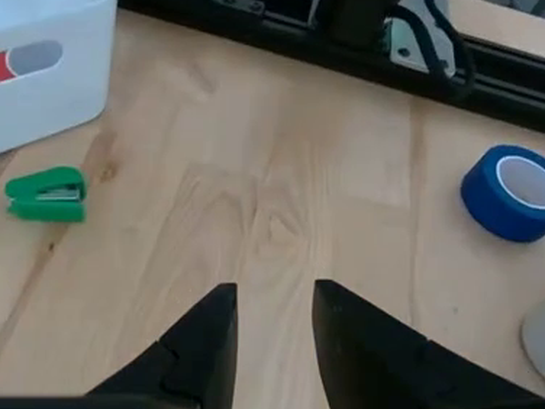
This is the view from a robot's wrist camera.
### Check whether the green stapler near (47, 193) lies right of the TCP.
No.

